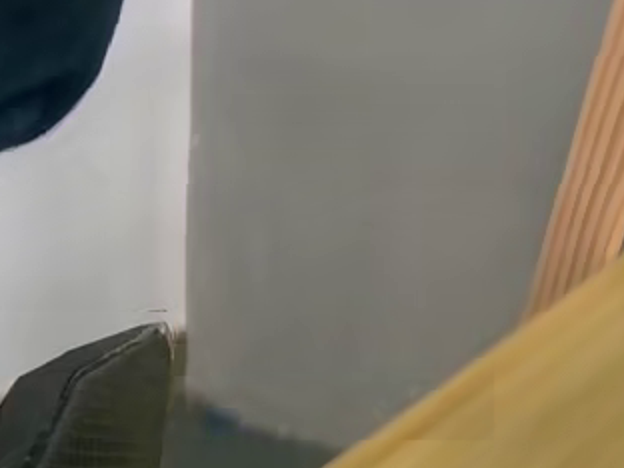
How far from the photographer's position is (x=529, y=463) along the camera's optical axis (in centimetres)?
30.5

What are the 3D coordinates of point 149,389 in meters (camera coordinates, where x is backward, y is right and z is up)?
(-0.100, -0.021, -0.020)

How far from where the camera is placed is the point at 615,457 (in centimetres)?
31.3

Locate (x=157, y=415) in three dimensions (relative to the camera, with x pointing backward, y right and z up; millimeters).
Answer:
(-103, -20, -24)

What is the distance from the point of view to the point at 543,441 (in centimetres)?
31.6

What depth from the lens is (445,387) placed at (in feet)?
1.094

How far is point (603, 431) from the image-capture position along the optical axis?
1.065 ft

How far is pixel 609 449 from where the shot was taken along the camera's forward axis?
0.316 metres

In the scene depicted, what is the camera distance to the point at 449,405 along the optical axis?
1.065 ft

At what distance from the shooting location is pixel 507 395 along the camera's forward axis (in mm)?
336

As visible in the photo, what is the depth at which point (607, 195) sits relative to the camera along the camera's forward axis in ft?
1.440
